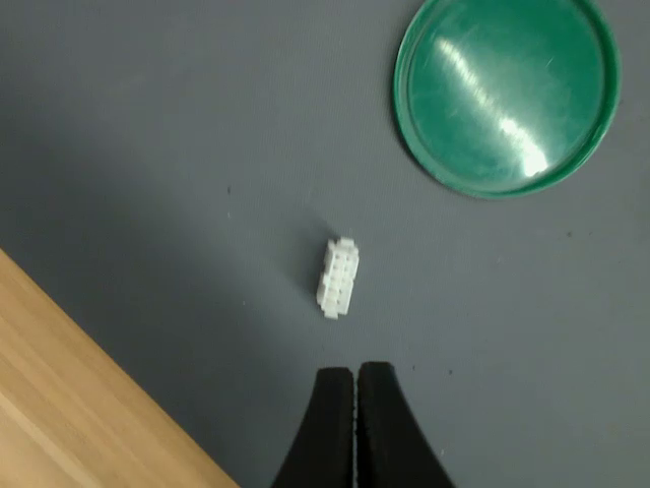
Estimate depth: the green lid at column 507, row 95. Answer in a sentence.
Answer: That's 9.3 inches.
Please give distance of the white terminal at column 338, row 277 from the green lid at column 507, row 95. Tell me briefly.
Answer: ~3.7 inches
How much distance lies between the surface at column 169, row 358 and the surface at column 439, row 472, point to point? Tell me briefly.
Answer: Roughly 5.8 inches in a straight line.
closer to camera: the white terminal at column 338, row 277 or the surface at column 295, row 464? Answer in a sentence.
Answer: The surface at column 295, row 464 is closest.
ok so the surface at column 169, row 358 and the surface at column 439, row 472, which one is further away from the camera in this shot
Answer in a sentence.
Answer: That would be the surface at column 169, row 358.
Need depth of the surface at column 196, row 37 from the camera. Tell me briefly.
Answer: Close to 9.2 inches.
